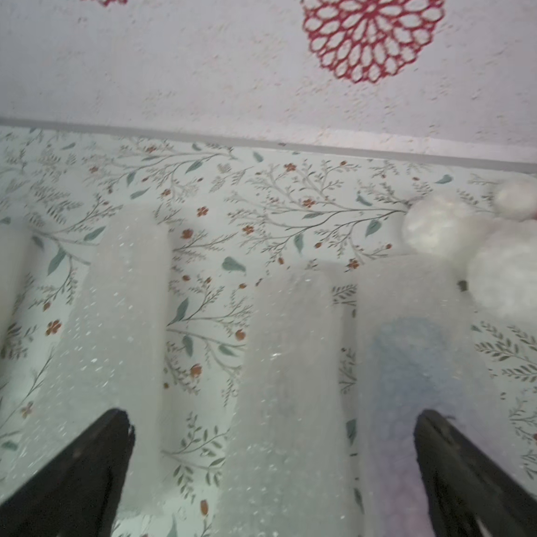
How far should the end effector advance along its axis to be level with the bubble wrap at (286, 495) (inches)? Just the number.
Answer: 1.7
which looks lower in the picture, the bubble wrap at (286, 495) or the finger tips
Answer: the bubble wrap at (286, 495)
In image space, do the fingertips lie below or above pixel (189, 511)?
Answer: above
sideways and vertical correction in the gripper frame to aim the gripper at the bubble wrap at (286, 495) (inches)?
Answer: 0.3 right, 4.6 down
